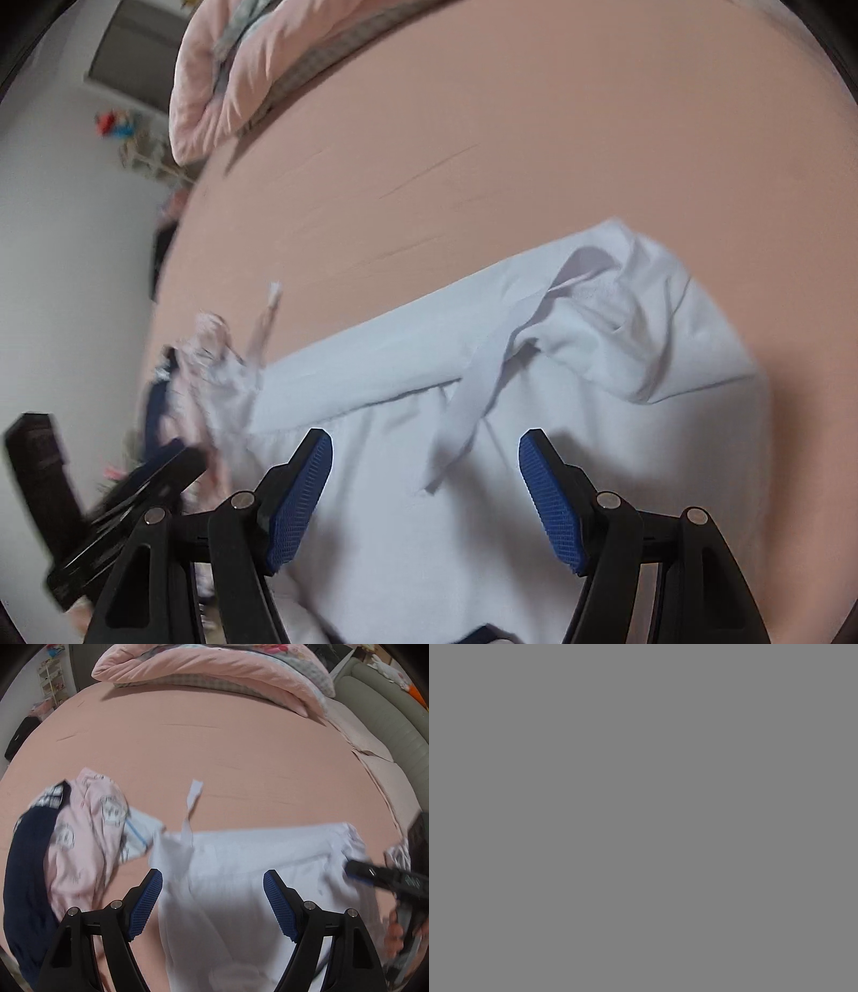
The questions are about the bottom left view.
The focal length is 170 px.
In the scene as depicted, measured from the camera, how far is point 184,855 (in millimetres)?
165

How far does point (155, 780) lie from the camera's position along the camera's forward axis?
21.5 centimetres

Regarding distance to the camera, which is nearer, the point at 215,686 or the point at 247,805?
the point at 247,805

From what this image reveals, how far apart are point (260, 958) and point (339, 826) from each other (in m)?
0.230

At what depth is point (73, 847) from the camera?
124 mm

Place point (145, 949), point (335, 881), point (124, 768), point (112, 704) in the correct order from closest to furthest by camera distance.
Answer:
point (145, 949)
point (335, 881)
point (124, 768)
point (112, 704)

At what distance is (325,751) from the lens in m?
0.329

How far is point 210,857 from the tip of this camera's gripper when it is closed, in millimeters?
39

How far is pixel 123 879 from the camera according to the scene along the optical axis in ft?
0.484

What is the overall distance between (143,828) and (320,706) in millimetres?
656

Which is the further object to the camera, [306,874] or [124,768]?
[124,768]

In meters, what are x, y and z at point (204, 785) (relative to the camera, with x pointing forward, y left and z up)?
(0.220, 0.010, 0.056)

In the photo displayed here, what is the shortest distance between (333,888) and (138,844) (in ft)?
0.804

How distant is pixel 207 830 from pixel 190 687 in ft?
1.813

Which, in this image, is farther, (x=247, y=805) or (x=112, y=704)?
(x=112, y=704)

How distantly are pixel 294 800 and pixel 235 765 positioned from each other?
107mm

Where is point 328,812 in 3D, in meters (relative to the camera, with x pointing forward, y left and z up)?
(0.230, -0.201, 0.023)

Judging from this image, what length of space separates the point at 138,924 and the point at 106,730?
394 millimetres

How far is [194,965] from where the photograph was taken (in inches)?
4.53

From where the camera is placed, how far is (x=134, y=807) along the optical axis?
0.192 m

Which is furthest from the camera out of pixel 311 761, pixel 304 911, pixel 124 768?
pixel 311 761

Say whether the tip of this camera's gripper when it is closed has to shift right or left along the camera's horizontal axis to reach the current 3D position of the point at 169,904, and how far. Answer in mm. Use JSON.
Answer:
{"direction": "left", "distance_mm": 39}

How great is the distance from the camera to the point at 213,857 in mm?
170

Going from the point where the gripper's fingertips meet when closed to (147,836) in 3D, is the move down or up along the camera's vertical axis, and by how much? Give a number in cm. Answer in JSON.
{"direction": "up", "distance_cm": 2.4}

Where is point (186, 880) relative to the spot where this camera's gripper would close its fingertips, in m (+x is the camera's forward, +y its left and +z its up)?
(0.024, 0.025, -0.019)

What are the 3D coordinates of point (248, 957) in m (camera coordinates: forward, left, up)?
(0.126, -0.038, -0.135)

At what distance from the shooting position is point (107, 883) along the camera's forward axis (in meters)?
0.136
